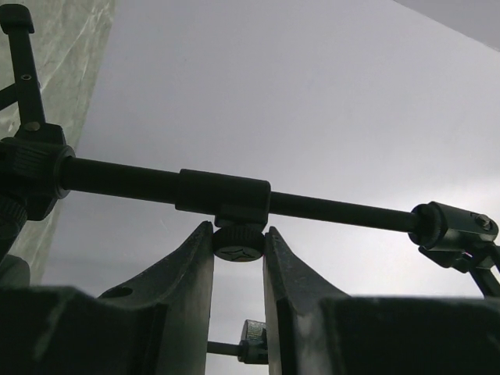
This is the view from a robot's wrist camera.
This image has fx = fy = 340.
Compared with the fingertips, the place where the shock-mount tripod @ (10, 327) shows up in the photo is lower.
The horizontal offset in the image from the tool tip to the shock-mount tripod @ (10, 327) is 1.6 centimeters left.
